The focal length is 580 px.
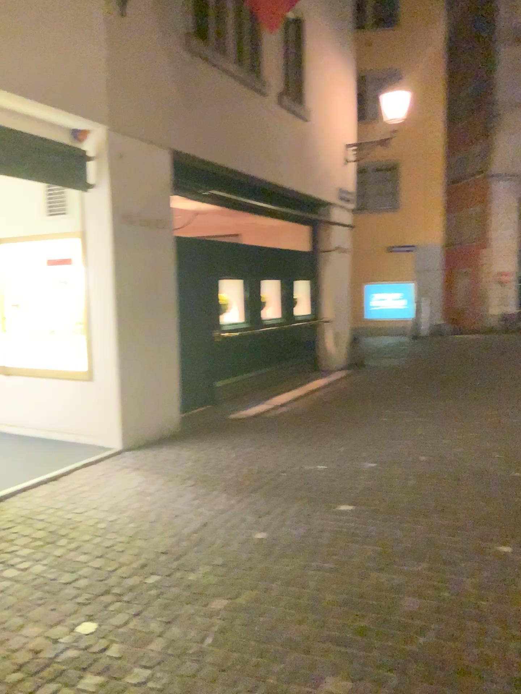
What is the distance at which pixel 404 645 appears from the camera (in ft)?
8.11

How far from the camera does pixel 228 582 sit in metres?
3.12

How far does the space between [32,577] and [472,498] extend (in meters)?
2.92

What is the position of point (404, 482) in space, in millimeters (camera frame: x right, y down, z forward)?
(1125, 1112, 4477)

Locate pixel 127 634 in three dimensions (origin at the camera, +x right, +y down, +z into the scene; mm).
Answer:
(-616, 1380, 2695)

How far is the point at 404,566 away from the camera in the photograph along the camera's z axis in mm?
3168

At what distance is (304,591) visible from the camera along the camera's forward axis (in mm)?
2963

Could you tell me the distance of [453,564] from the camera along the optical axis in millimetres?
3180

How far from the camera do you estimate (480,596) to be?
284 cm

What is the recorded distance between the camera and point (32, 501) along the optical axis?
4348mm

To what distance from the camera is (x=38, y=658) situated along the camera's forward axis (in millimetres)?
2566

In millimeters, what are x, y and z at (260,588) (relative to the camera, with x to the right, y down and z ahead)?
(6, 1307, 3025)

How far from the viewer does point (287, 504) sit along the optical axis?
4.23m

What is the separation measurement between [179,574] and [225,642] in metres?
0.75
